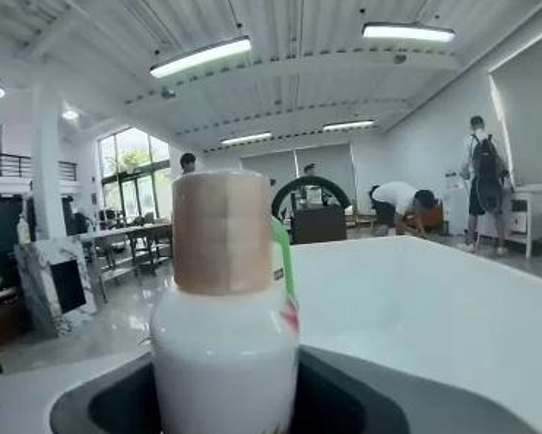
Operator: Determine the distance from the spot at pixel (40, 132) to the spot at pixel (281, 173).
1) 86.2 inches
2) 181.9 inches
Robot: 2
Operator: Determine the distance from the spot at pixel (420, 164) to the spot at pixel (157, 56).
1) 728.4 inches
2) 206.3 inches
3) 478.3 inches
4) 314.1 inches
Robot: 2
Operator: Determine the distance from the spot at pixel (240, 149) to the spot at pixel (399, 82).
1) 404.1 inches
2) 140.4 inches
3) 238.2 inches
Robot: 2
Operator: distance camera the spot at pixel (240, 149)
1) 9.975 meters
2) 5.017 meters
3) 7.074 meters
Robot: 2
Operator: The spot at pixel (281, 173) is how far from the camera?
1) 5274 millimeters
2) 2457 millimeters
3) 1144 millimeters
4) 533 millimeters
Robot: 1
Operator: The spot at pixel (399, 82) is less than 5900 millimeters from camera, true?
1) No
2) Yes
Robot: 2
